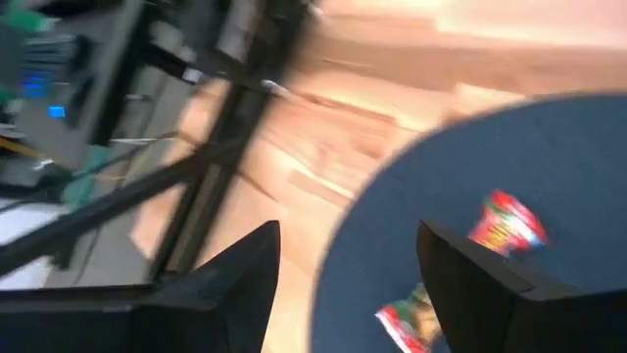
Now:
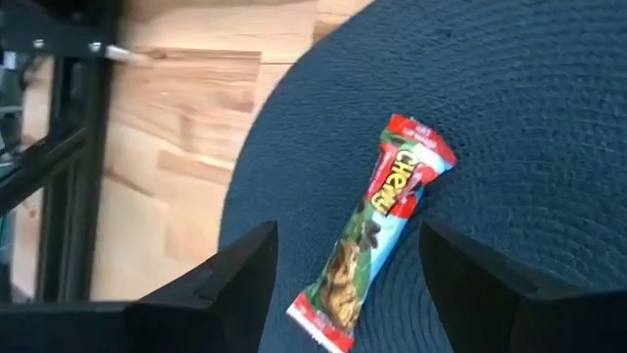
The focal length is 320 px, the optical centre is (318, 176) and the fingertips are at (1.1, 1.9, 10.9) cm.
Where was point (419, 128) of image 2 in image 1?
[517, 205]
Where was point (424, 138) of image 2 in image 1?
[520, 214]
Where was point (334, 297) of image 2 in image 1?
[421, 313]
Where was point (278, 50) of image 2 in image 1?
[411, 120]
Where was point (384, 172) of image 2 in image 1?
[484, 229]
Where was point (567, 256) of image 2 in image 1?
out of view
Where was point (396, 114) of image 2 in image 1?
[498, 189]
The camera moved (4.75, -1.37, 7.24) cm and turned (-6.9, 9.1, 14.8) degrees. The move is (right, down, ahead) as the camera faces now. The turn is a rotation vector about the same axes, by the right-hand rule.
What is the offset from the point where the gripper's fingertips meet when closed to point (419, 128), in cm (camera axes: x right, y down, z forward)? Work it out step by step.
In image 1: (517, 205)
Lens distortion: small, but the parallax is too slight for a reliable depth
Depth ~ 16.0 cm
Right of the camera = (x - centre x) * depth / focal length = (419 - 318) * 16.0 / 320 = 5.0 cm
Down from the camera = (y - centre y) * depth / focal length = (128 - 176) * 16.0 / 320 = -2.4 cm
Offset = (right, down, depth) - fingertips = (5.0, -2.4, 16.0) - (1.1, 1.9, 10.9) = (3.9, -4.3, 5.1) cm
Is that point where the fingertips would close? no
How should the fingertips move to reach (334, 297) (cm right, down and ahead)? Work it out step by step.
In image 1: (421, 313)
Lens distortion: small
Corrected for the turn = (421, 313) rotated by (6.9, -9.1, -14.8) degrees = (389, 243)
Disparity in x = 389 - 334 = 55 px
Pixels from centre = 389 - 318 = 71 px
Depth = (focal length * move right - pixels from centre * move ahead) / disparity = (320 * 4.75 - 71 * 7.24) / 55 = (1520 - 514.04) / 55 = 1005.96 / 55 = 18.3 cm
Right of the camera = (x - centre x) * depth / focal length = (334 - 318) * 18.3 / 320 = 0.9 cm
Down from the camera = (y - centre y) * depth / focal length = (297 - 176) * 18.3 / 320 = 6.9 cm
Offset = (right, down, depth) - fingertips = (0.9, 6.9, 18.3) - (1.1, 1.9, 10.9) = (-0.2, 5.0, 7.4) cm
Is that point where the fingertips would close? no
